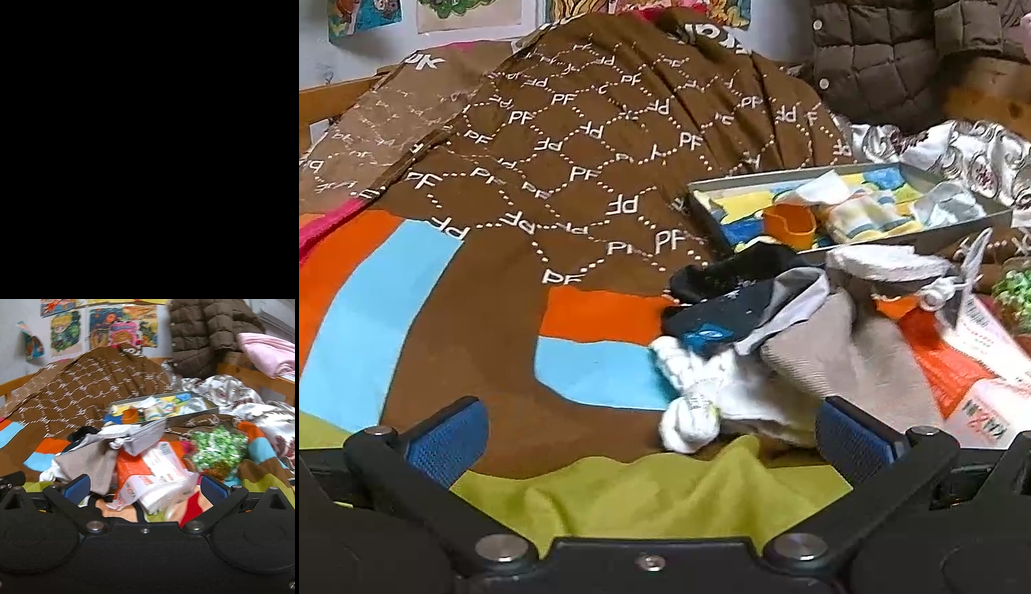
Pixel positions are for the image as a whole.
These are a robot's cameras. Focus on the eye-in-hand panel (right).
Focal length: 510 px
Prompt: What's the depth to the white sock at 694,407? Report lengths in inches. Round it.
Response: 10 inches

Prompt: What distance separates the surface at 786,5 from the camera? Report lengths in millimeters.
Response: 1170 millimeters

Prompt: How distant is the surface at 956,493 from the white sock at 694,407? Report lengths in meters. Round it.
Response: 0.18 meters

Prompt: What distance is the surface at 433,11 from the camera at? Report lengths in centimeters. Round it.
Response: 100 centimeters

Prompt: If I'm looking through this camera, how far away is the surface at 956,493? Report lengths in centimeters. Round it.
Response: 8 centimeters

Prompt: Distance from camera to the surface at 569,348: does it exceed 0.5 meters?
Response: no

